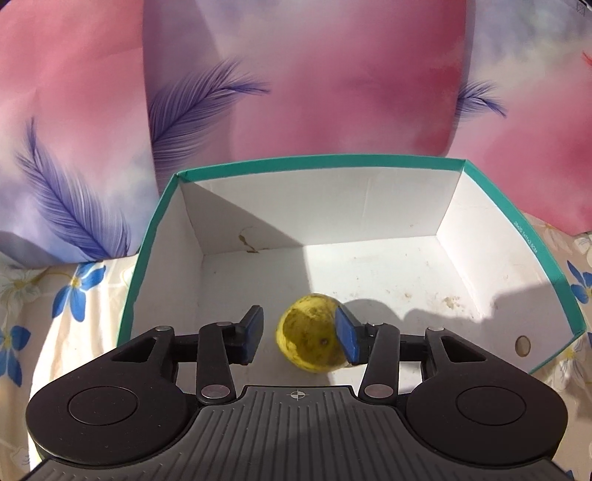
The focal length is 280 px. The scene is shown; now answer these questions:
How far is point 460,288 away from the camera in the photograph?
0.845ft

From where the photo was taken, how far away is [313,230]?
28.8 cm

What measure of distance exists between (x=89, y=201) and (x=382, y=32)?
382 mm

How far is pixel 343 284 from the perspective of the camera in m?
0.27

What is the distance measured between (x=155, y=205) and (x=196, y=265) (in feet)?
0.28

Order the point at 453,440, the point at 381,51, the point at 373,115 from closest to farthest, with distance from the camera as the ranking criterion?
the point at 453,440
the point at 381,51
the point at 373,115

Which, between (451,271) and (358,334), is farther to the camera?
(451,271)

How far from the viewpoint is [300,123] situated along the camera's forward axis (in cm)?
30.3

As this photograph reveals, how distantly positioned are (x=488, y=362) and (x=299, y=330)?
0.356 ft

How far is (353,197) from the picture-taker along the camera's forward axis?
0.862 ft

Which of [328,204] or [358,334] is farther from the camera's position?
[328,204]

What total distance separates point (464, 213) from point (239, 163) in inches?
9.14

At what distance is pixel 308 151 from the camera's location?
1.080 feet

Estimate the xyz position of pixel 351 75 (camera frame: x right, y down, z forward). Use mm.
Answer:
(64, -194, 271)

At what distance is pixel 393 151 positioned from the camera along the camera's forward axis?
0.35 m

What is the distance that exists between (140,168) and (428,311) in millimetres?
324

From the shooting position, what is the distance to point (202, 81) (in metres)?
0.24

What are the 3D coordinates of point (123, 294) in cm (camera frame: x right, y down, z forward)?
(-18.7, 5.5, 25.5)

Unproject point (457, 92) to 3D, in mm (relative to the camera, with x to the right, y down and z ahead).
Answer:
(229, -216, 301)

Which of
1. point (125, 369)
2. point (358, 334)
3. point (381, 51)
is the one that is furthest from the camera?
point (381, 51)

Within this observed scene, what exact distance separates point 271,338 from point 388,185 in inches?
7.10

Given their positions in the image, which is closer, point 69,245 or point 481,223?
point 481,223

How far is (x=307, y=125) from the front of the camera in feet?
1.01
